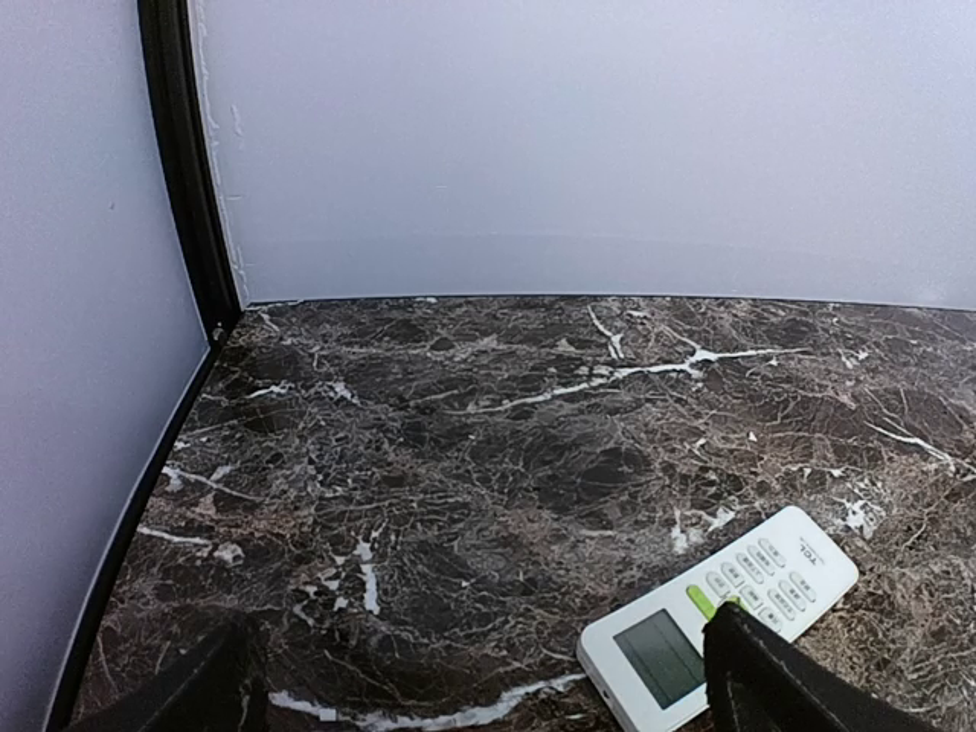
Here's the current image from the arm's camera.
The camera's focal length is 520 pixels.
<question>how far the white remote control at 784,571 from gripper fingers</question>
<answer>18 centimetres</answer>
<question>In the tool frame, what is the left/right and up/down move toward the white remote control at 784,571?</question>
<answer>14 centimetres to the right, then 8 centimetres down</answer>
